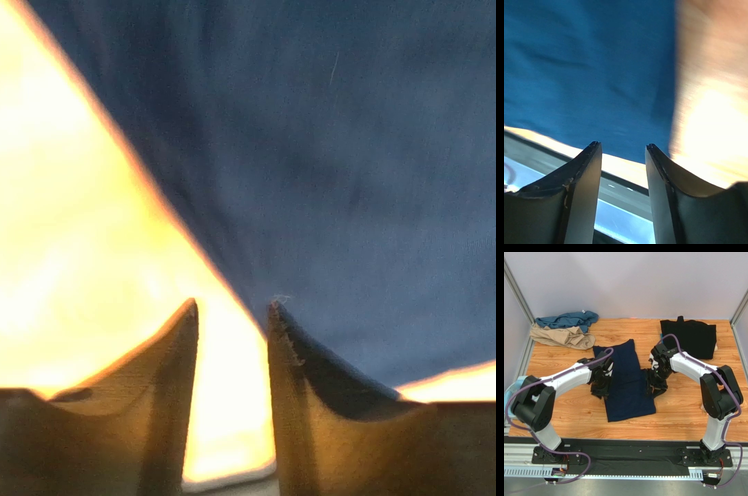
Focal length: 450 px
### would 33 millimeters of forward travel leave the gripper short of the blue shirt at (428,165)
Yes.

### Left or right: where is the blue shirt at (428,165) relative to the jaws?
Right.

